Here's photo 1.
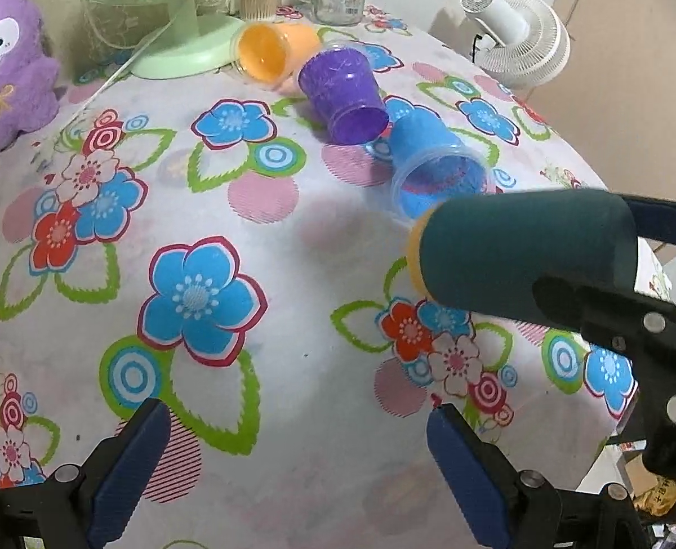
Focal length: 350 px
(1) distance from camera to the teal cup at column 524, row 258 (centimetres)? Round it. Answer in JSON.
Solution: {"value_cm": 11}
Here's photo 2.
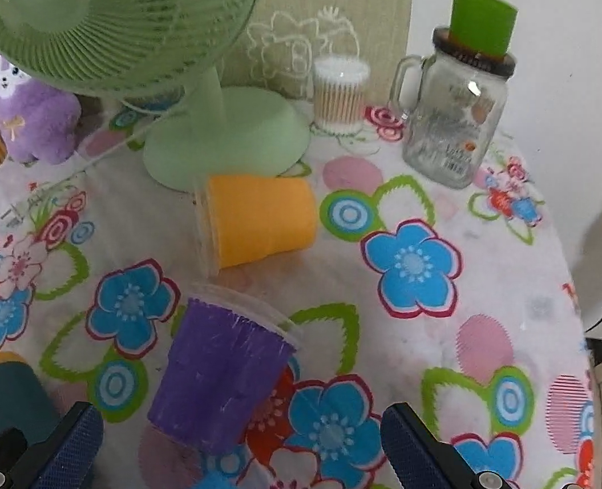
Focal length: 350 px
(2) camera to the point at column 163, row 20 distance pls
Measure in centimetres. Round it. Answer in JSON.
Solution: {"value_cm": 15}
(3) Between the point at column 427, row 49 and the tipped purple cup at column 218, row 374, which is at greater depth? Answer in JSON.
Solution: {"value": "point at column 427, row 49"}
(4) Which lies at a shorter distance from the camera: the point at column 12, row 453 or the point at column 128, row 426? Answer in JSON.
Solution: {"value": "point at column 12, row 453"}
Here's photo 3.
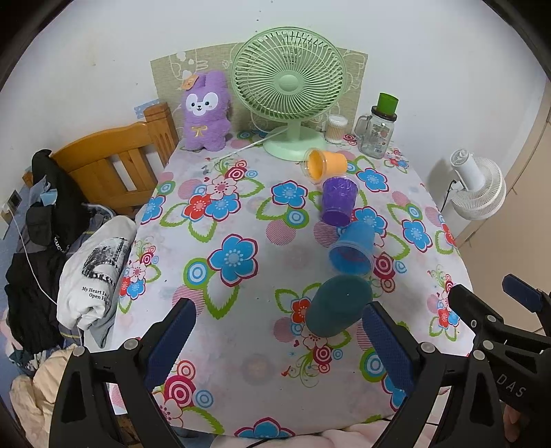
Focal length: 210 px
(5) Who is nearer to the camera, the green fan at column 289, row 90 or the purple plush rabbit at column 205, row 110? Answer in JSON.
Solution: {"value": "green fan"}
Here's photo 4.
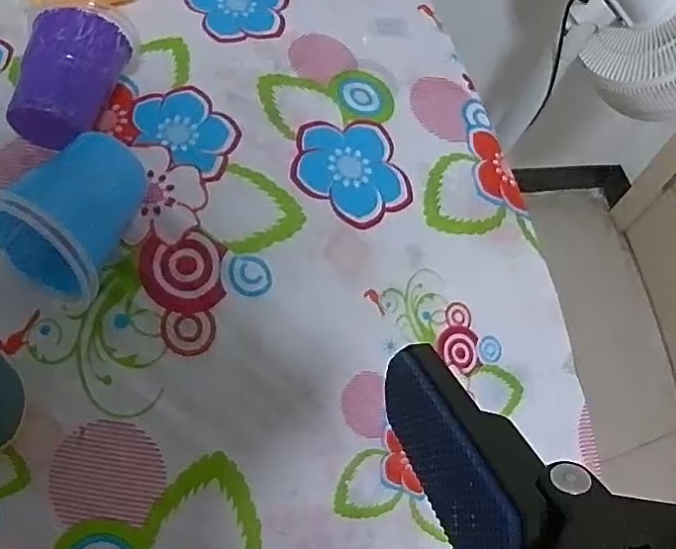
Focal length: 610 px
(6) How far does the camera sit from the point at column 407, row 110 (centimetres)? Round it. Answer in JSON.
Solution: {"value_cm": 44}
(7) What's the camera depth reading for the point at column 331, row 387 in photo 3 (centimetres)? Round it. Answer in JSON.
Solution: {"value_cm": 24}
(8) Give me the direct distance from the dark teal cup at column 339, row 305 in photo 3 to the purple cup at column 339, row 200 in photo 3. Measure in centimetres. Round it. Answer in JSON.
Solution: {"value_cm": 21}
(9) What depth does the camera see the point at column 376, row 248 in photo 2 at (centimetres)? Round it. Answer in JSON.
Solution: {"value_cm": 28}
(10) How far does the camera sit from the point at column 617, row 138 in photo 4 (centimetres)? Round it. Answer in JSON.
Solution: {"value_cm": 133}
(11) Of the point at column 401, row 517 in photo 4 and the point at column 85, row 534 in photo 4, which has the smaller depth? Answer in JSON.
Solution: {"value": "point at column 85, row 534 in photo 4"}
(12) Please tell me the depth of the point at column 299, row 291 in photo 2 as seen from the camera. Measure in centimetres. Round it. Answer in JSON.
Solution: {"value_cm": 25}
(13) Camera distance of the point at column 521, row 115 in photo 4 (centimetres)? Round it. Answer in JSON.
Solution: {"value_cm": 84}
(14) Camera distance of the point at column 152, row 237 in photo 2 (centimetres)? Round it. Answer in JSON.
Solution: {"value_cm": 28}
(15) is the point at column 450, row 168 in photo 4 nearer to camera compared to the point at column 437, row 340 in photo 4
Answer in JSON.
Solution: {"value": false}
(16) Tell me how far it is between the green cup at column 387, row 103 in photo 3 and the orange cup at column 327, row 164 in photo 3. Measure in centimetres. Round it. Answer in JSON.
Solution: {"value_cm": 26}
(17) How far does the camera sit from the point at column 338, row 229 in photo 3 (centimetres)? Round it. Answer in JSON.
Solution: {"value_cm": 39}
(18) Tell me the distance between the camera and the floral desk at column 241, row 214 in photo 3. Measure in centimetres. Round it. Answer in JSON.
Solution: {"value_cm": 40}
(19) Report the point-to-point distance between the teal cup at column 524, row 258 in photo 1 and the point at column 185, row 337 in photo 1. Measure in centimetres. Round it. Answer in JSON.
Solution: {"value_cm": 19}
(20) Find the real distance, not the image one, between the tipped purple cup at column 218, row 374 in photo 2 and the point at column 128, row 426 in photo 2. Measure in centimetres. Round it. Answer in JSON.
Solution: {"value_cm": 10}
